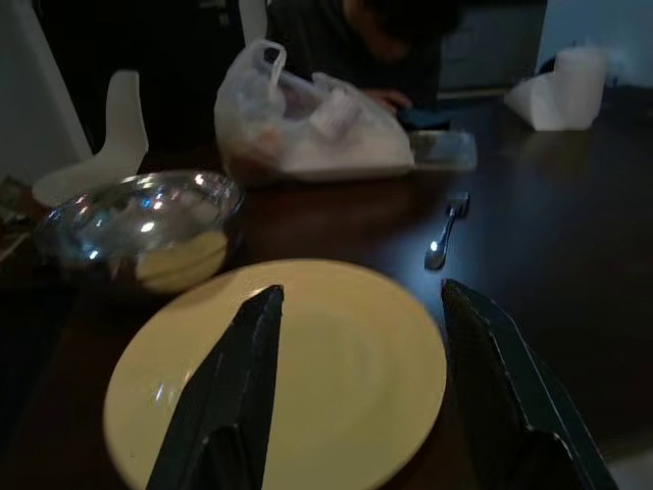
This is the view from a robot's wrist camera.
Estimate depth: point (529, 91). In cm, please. 73.0 cm
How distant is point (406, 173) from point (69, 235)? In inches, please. 16.4 in
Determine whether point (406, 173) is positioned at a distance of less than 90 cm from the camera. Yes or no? yes
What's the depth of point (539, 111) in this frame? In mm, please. 713 mm
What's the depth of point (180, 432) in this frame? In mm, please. 65 mm
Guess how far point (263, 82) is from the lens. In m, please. 0.601 m
